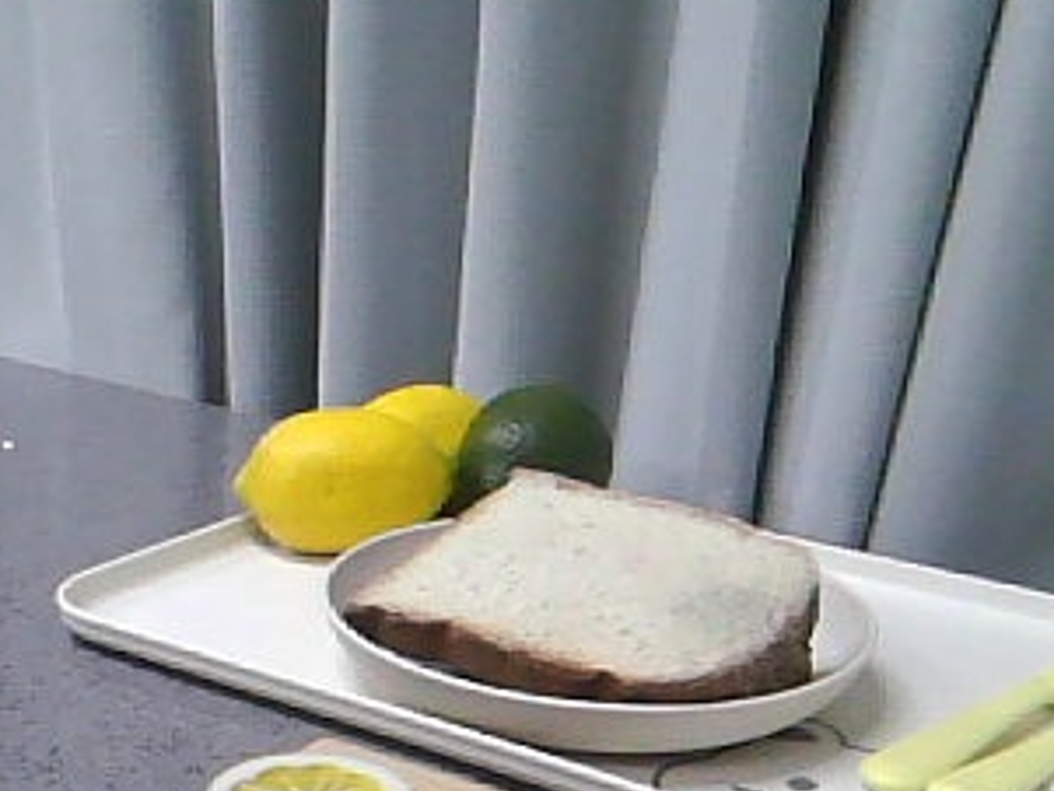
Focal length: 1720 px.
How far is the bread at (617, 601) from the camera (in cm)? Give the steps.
True size: about 14.0 cm
Endpoints: (413, 554), (806, 645)
Size in the image = sqrt((806 - 413)^2 + (645 - 554)^2) = 403 px
Depth = focal length * true size / size in the image = 1720 * 14.0 / 403 = 59.8 cm
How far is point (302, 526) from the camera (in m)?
0.720
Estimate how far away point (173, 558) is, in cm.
71.3
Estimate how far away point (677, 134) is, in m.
0.794
